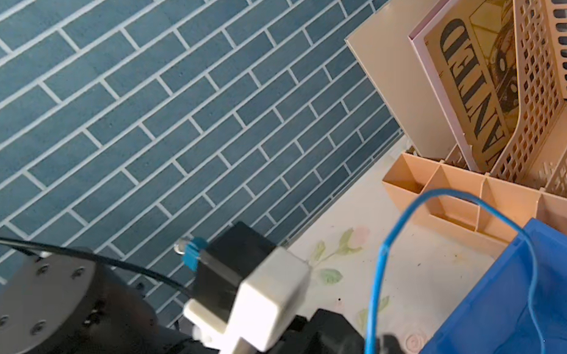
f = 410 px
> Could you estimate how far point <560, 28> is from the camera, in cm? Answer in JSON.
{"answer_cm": 57.4}
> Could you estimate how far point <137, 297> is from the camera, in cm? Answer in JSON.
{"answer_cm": 24.5}
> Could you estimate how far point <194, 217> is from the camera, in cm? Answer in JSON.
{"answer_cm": 80.3}
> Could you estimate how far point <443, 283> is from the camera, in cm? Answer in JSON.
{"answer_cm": 60.1}
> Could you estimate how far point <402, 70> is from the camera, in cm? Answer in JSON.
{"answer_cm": 61.5}
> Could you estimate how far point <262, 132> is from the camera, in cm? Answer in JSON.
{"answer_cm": 79.2}
